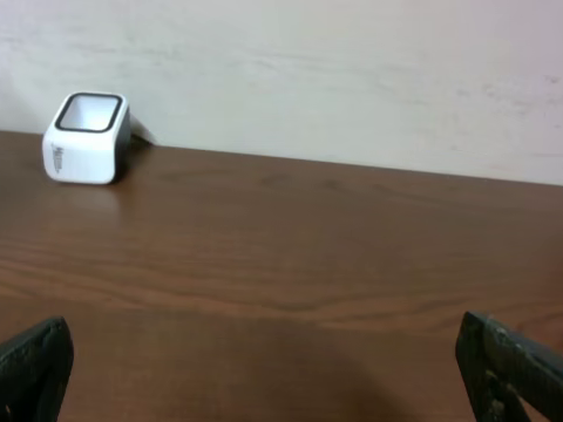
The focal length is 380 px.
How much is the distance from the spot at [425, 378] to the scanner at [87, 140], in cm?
42.6 centimetres

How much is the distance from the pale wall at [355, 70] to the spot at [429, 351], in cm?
38.4 centimetres

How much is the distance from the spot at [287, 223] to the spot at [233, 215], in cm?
6.4 centimetres

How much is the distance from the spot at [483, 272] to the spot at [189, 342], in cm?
30.9 centimetres

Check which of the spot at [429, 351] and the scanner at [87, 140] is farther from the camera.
the scanner at [87, 140]

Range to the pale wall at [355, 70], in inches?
21.2 inches

